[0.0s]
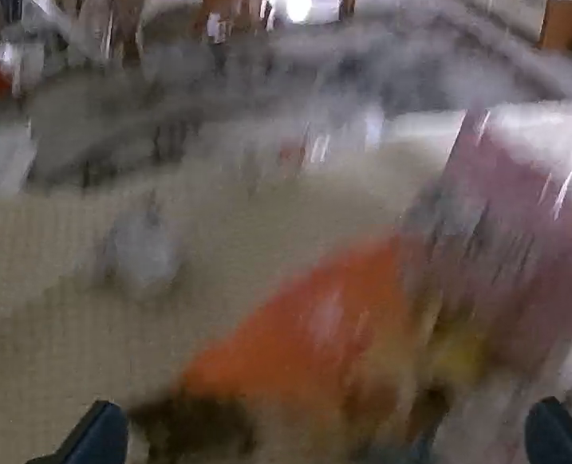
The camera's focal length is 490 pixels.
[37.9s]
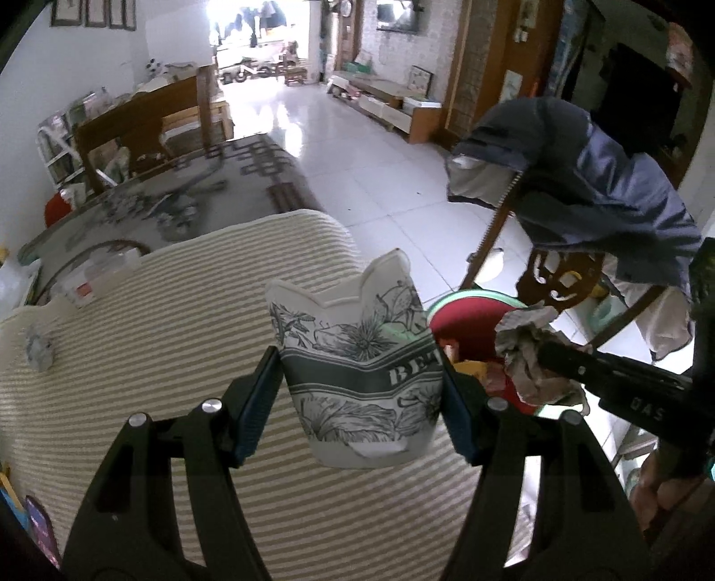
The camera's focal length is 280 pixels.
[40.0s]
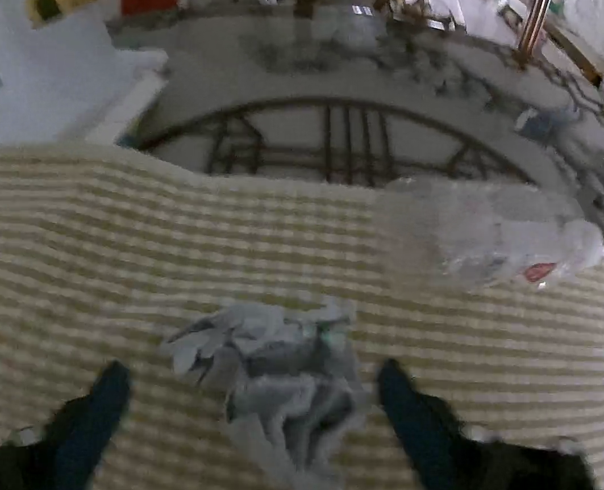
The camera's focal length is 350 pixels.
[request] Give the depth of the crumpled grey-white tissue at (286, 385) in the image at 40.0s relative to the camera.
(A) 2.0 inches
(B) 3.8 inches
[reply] (B)
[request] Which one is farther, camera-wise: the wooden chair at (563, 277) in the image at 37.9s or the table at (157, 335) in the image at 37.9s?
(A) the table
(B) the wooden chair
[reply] (B)
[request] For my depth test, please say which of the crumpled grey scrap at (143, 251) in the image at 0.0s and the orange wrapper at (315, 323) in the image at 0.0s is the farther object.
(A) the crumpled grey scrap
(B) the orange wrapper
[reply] (A)
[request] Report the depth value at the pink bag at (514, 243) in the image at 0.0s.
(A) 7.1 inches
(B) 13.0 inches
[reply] (A)
